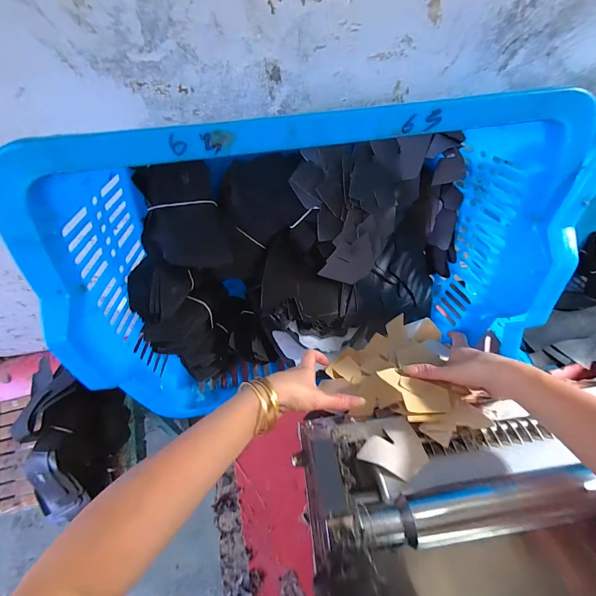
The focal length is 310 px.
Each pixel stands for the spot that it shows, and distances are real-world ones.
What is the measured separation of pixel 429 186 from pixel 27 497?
0.989 meters

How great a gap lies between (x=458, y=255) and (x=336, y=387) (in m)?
0.273

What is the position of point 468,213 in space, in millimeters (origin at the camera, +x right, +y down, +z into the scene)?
(236, -118, 424)

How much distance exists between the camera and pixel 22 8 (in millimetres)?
234

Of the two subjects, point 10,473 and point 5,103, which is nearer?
point 5,103

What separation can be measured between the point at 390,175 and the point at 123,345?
1.326 ft

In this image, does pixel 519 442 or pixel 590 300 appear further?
pixel 590 300

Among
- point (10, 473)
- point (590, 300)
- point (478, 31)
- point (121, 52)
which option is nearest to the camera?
point (121, 52)

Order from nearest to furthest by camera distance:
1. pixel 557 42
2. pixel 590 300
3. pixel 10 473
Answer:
pixel 557 42 < pixel 590 300 < pixel 10 473

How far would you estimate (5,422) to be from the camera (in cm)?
70.6

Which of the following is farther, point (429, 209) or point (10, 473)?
point (10, 473)

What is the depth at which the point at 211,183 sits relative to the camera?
0.384 meters

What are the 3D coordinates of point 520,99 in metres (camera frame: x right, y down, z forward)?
(0.177, -0.158, 0.243)

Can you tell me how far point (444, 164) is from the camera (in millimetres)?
423

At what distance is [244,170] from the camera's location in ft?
1.253

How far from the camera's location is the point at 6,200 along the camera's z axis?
0.222m

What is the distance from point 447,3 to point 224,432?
448 mm

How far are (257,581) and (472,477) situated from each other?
0.343m

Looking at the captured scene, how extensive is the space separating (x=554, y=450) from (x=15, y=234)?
21.99 inches

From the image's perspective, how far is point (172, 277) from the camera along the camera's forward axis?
0.390 m

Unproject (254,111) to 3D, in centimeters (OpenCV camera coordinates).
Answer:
(-5.0, -21.4, 35.0)

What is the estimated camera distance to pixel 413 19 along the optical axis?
290mm

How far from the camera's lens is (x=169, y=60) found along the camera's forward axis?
0.935 ft
